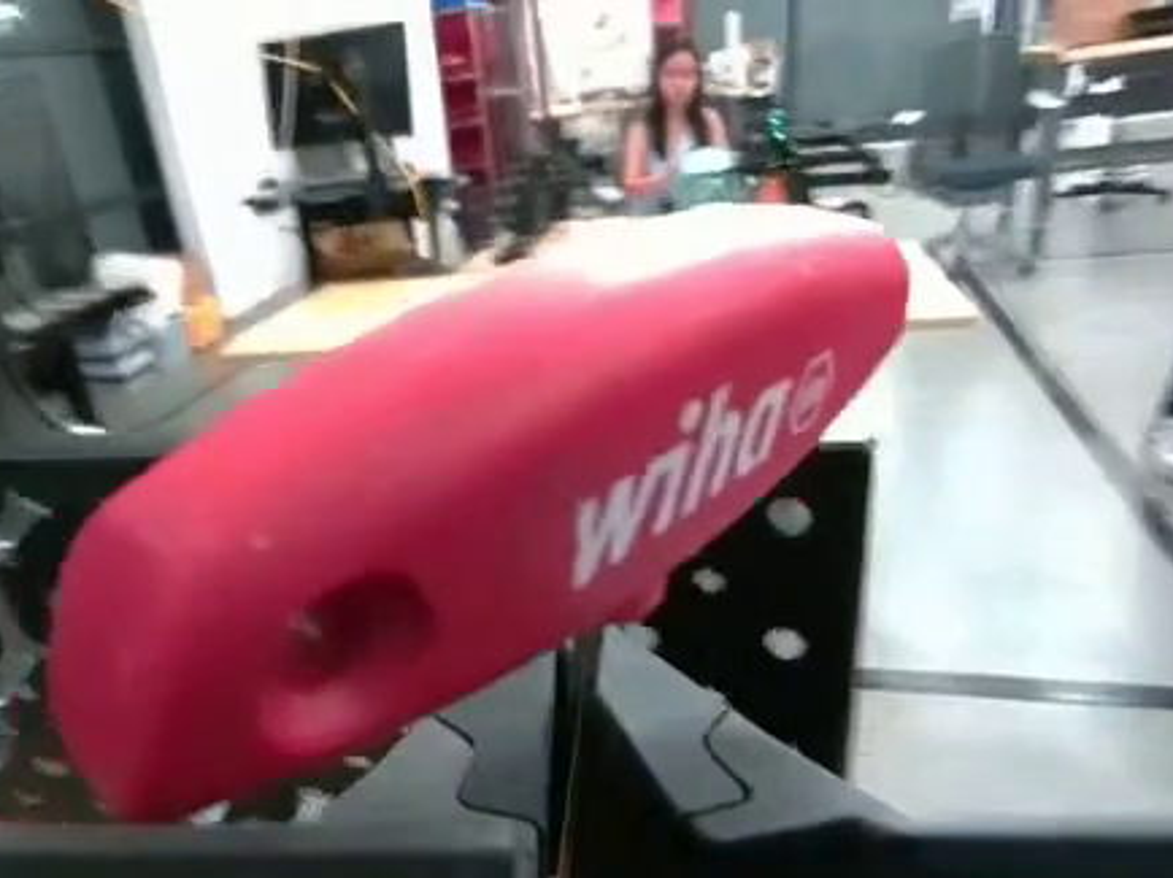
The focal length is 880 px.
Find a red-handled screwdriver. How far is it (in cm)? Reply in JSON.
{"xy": [479, 501], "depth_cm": 5.8}
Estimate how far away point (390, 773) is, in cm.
6.4
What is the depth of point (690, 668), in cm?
16.3
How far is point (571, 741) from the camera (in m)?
0.089
